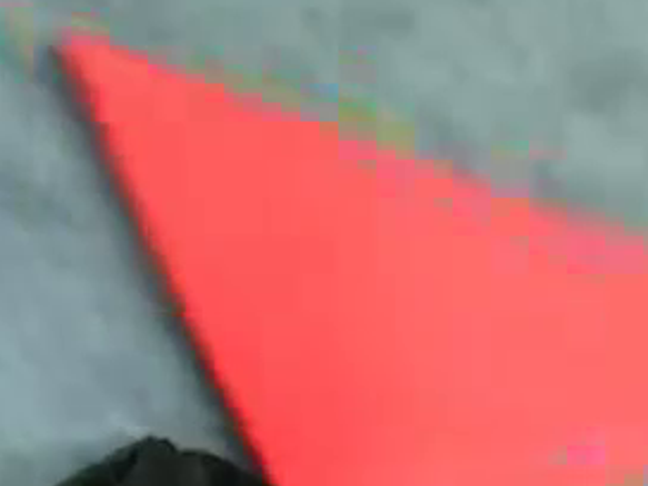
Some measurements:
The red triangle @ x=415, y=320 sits 5 in from the camera.
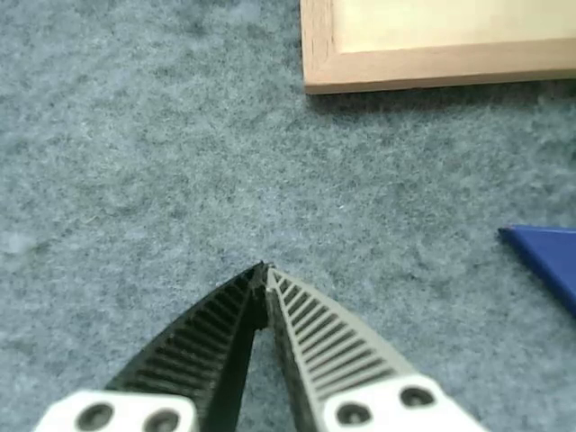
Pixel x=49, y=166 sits 5 in from the camera.
